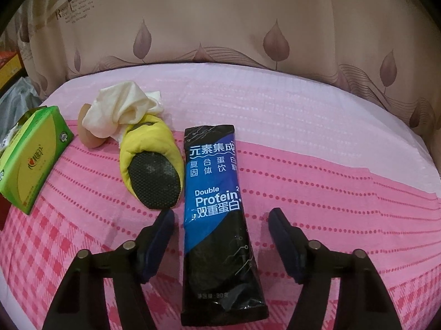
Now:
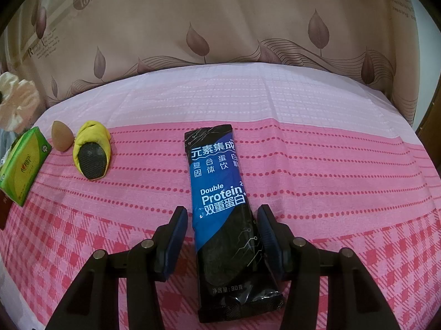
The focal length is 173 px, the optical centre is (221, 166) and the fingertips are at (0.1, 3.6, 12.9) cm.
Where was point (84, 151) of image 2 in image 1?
[139, 164]
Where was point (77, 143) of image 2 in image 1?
[128, 150]
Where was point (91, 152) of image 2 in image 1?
[152, 168]
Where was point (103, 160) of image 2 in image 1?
[174, 184]
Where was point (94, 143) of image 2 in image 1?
[158, 154]
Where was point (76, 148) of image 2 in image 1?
[126, 157]
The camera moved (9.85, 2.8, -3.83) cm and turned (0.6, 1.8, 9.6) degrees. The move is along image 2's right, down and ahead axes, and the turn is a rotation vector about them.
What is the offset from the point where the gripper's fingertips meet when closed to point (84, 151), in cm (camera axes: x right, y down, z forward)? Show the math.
Same point in image 1: (139, 164)
Lens distortion: too large to triangulate
Depth ≈ 15.0 cm
Right of the camera ≈ -15.6 cm
Down from the camera ≈ -1.8 cm
From the fingertips = (right, down, depth) - fingertips = (-15.6, -1.8, 15.0) - (0.1, 3.6, 12.9) = (-15.7, -5.4, 2.1) cm
Would the fingertips close on that exact spot? no
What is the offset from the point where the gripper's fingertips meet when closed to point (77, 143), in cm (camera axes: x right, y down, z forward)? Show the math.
Same point in image 1: (128, 150)
Lens distortion: too large to triangulate
Depth ≈ 14.9 cm
Right of the camera ≈ -16.9 cm
Down from the camera ≈ -2.7 cm
From the fingertips = (right, down, depth) - fingertips = (-16.9, -2.7, 14.9) - (0.1, 3.6, 12.9) = (-17.0, -6.3, 2.0) cm
Would the fingertips close on that exact spot? no
